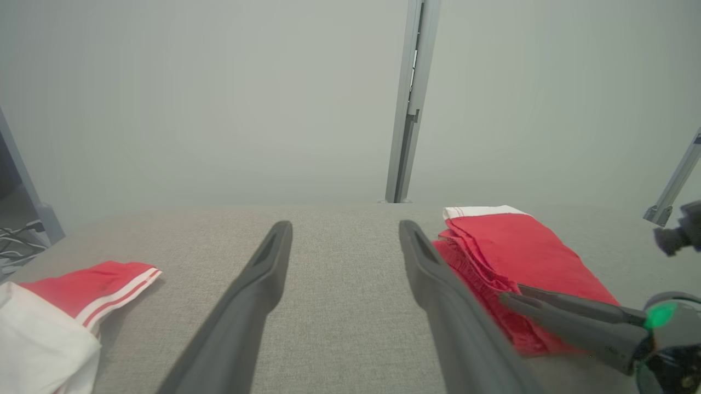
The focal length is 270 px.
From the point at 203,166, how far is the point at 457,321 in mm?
776

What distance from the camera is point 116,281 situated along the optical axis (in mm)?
245

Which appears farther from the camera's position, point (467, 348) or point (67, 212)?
point (67, 212)

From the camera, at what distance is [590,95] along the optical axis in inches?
28.25

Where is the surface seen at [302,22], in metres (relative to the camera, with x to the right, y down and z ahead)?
(-0.107, -0.416, 0.587)

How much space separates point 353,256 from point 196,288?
0.17 metres

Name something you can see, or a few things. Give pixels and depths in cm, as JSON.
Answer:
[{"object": "folded garment", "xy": [521, 258], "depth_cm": 24.9}]

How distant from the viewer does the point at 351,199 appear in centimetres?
79.8

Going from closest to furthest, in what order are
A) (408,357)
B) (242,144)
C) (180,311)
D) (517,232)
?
(408,357) → (180,311) → (517,232) → (242,144)

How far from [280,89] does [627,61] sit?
923mm

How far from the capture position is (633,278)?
1.029 ft

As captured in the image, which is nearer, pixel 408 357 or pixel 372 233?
pixel 408 357

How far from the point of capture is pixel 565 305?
0.20 metres

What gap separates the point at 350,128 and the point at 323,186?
0.588ft

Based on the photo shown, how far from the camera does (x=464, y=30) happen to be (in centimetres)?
62.8

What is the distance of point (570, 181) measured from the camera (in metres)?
0.84

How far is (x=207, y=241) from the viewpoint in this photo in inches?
13.71

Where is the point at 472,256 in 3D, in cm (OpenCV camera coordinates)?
(11.4, 4.4, 25.0)
